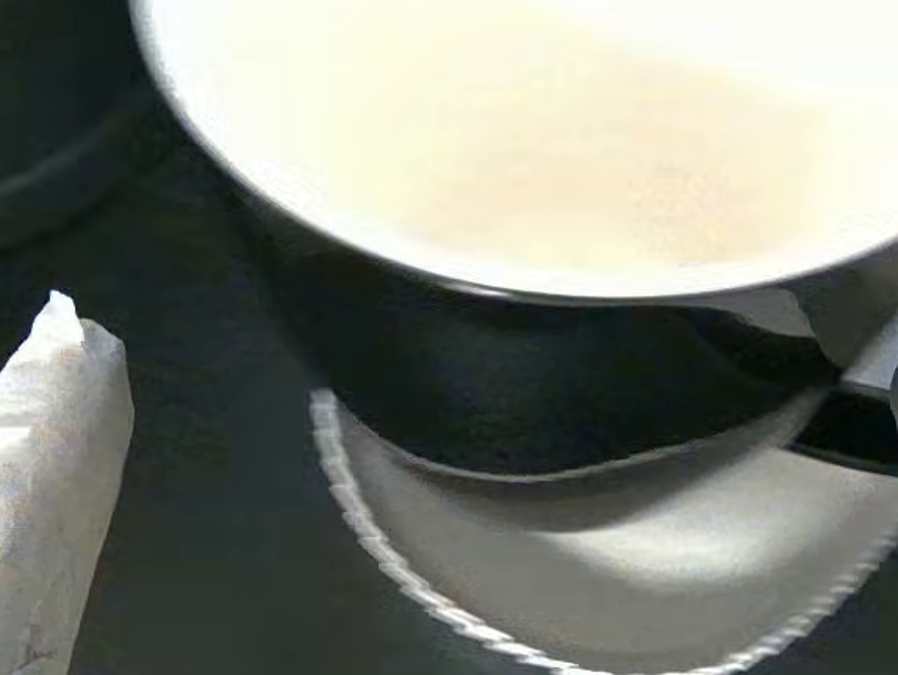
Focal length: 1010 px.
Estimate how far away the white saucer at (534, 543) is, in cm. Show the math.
True size ≈ 8.6 cm
Edges: (352, 530), (872, 568)
Apparent size = √((872 - 352)² + (568 - 530)²) = 521 px
Depth = focal length · true size / apparent size = 1010 · 8.6 / 521 = 16.7 cm
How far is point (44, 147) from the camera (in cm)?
18.7
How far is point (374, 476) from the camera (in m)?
0.178
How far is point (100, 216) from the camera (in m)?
0.206
